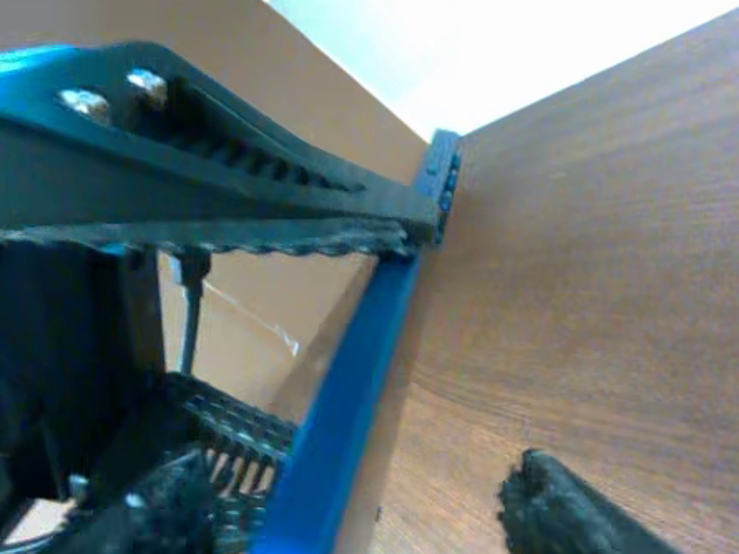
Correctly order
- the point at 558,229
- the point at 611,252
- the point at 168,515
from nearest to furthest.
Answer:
1. the point at 168,515
2. the point at 611,252
3. the point at 558,229

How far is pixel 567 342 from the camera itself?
0.380m

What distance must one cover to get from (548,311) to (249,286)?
1.634 feet

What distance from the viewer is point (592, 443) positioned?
311 millimetres

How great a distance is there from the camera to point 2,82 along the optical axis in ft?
0.251

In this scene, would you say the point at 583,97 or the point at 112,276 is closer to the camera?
the point at 112,276

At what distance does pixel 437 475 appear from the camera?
0.400 m

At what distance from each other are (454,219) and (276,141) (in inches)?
23.10

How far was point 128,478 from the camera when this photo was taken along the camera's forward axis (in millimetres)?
138

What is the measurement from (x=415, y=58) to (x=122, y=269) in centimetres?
71.7

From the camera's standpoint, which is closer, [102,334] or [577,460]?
[102,334]

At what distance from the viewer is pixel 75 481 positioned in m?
0.133

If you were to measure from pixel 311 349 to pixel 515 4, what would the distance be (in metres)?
0.522

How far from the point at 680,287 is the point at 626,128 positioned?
0.724 feet

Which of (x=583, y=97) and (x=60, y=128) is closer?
(x=60, y=128)

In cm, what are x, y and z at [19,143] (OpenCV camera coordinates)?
(-4.9, -1.9, 7.5)

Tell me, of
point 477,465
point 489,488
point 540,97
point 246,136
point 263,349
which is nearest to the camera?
point 246,136

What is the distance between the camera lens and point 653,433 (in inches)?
11.20

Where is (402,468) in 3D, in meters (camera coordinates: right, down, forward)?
(0.027, 0.156, 0.439)

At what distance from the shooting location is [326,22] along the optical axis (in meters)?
0.814

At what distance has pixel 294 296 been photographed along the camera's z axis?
826 mm

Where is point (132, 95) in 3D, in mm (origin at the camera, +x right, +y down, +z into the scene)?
(-45, -34, 100)

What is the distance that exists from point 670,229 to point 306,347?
566mm
